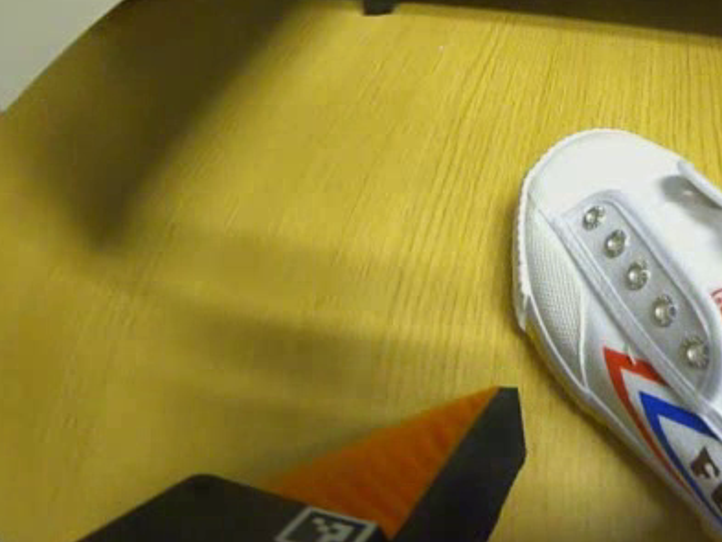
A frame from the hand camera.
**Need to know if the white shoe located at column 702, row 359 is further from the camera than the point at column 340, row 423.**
Nope.

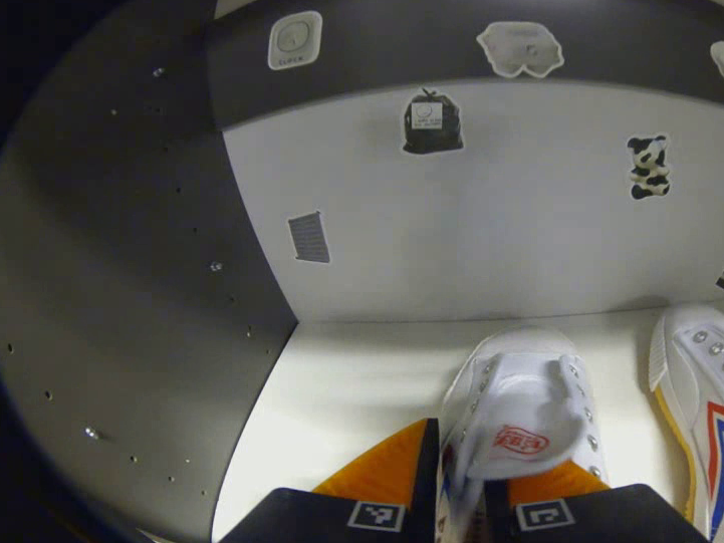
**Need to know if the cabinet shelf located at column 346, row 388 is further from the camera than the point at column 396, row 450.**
Yep.

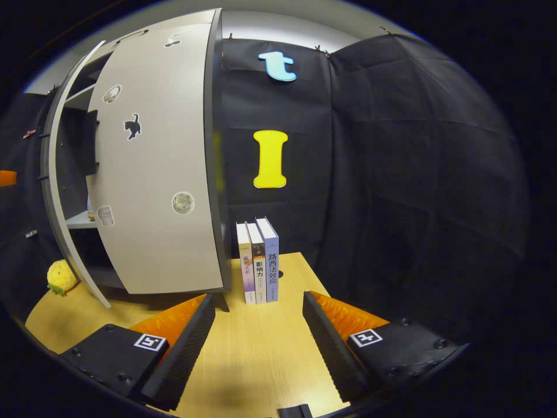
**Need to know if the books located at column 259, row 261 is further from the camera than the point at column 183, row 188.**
Yep.

